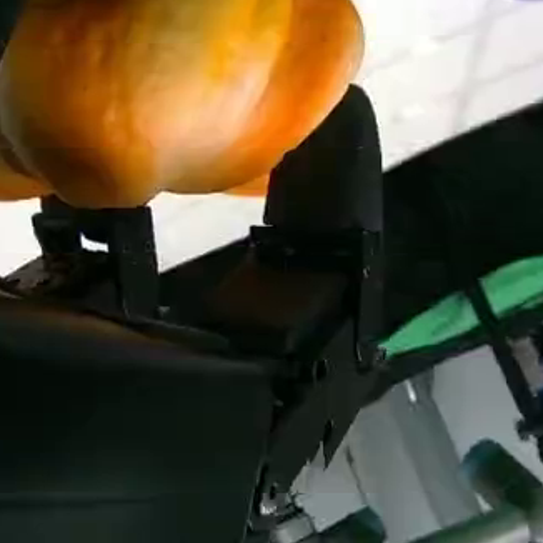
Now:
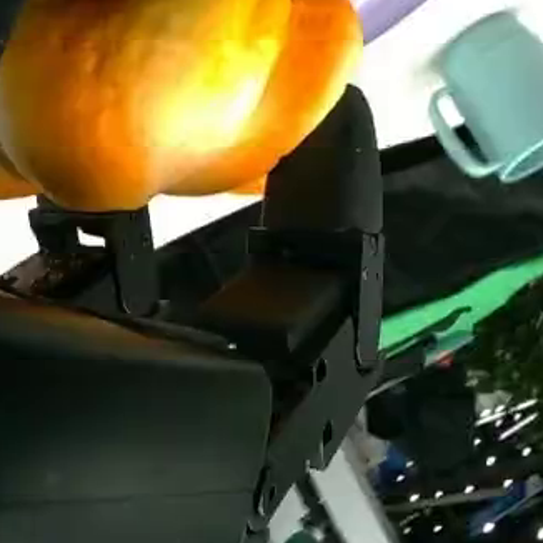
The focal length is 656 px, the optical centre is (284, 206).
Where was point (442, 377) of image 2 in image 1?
out of view
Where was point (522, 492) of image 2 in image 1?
out of view
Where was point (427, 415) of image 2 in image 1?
out of view
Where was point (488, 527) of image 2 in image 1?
out of view
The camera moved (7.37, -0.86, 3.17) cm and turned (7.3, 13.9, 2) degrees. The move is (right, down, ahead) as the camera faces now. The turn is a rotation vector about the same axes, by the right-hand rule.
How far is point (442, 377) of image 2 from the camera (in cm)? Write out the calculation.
Same point in image 1: out of view, so can't triangulate
Depth by eye ≈ 353.1 cm
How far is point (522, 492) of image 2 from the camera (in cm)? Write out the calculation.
Same point in image 1: out of view, so can't triangulate
Depth by eye ≈ 508.3 cm
